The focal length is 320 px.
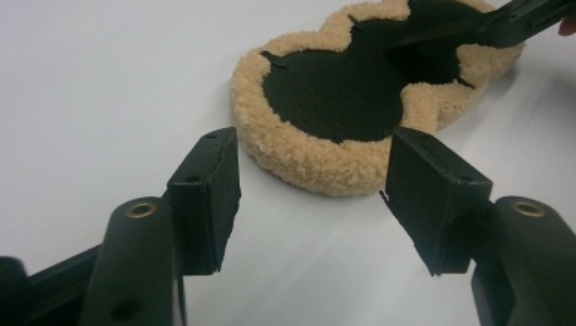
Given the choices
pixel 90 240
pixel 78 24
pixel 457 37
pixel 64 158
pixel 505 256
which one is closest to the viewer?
pixel 505 256

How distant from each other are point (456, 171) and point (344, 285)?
3.81 inches

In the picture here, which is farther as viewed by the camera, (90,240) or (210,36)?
(210,36)

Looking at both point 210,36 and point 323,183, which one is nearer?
point 323,183

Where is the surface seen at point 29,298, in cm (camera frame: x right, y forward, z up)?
(-4.8, 6.0, -2.5)

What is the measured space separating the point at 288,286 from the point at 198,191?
96 mm

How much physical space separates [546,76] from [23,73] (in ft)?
1.431

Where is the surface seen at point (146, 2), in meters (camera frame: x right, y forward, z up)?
(-0.125, 0.288, 0.142)

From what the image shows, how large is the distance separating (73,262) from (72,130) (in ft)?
0.501

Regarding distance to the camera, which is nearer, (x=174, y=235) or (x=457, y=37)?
(x=174, y=235)

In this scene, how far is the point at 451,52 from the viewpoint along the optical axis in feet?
0.825

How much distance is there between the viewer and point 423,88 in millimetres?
214

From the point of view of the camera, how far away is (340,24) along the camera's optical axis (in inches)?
9.87

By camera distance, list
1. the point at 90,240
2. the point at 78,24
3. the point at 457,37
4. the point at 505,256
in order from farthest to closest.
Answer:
the point at 78,24 → the point at 457,37 → the point at 90,240 → the point at 505,256

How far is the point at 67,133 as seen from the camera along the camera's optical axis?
0.189 metres

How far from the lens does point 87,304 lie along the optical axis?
0.051 metres

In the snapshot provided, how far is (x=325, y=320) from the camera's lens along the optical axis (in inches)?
5.71

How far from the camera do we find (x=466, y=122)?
0.815 ft

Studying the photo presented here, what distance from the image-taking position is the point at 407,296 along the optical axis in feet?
0.515

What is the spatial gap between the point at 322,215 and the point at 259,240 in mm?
38

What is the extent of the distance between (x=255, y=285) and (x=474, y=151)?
18.2 centimetres

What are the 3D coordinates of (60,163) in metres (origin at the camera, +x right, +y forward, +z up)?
(-0.123, 0.176, 0.000)

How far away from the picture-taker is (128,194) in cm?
17.0
